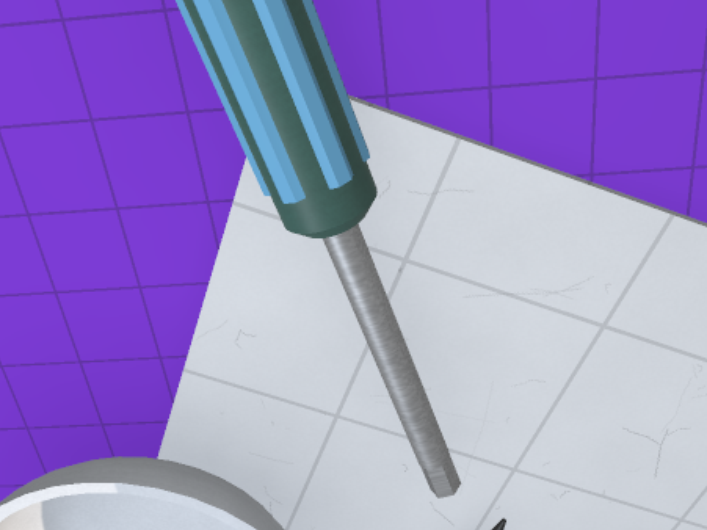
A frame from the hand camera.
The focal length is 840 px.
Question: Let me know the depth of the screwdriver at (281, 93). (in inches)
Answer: The screwdriver at (281, 93) sits about 5.4 in away.

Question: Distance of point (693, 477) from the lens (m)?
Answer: That's 0.201 m.

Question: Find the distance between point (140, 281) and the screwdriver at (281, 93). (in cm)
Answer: I'd say 6.6 cm.

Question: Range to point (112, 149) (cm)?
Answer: Depth: 16.9 cm.

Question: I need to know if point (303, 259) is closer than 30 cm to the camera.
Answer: yep

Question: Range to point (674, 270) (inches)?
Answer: Approximately 6.8 in.

